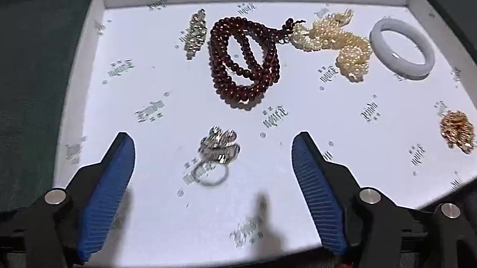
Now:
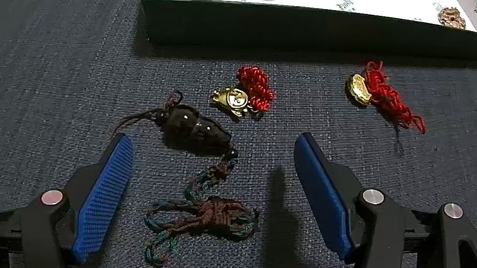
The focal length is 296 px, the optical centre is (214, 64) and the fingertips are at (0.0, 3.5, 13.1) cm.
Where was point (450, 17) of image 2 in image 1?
[456, 125]
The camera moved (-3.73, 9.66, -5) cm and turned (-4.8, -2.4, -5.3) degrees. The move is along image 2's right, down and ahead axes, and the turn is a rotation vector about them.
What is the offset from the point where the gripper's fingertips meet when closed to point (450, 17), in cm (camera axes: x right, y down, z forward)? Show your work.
Match in image 1: (456, 125)
Lens distortion: too large to triangulate
Depth by eye ≈ 21.4 cm
Right of the camera ≈ 22.7 cm
Down from the camera ≈ -4.5 cm
Offset = (right, down, depth) - fingertips = (22.7, -4.5, 21.4) - (0.0, 3.5, 13.1) = (22.7, -8.0, 8.3) cm
Would the fingertips close on that exact spot? no
